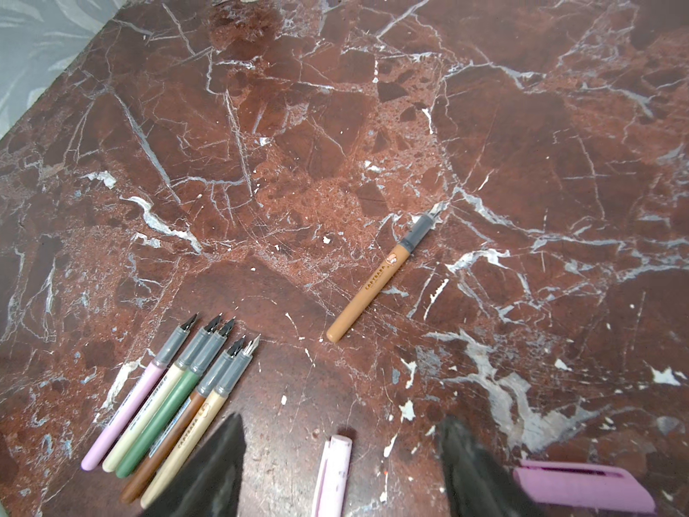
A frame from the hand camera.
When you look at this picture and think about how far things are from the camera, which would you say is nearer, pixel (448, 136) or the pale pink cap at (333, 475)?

The pale pink cap at (333, 475).

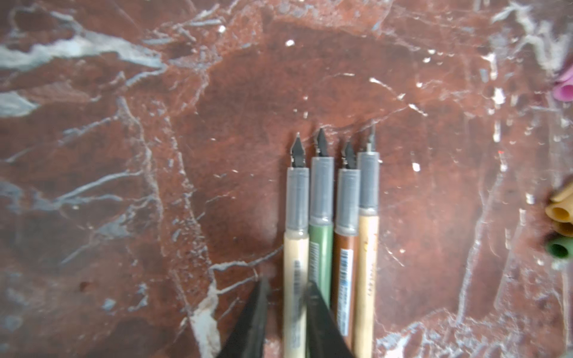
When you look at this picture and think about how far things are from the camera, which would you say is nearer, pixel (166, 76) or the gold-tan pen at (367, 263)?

Pixel (166, 76).

